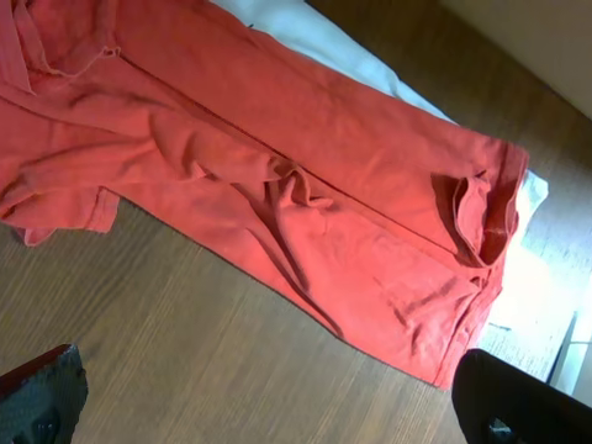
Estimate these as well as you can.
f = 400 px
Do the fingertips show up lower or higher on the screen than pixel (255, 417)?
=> The fingertips are higher in the picture.
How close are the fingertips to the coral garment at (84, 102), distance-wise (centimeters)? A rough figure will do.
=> Around 25 cm to the coral garment at (84, 102).
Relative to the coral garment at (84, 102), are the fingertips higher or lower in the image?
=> In the image, the fingertips appear lower than the coral garment at (84, 102).
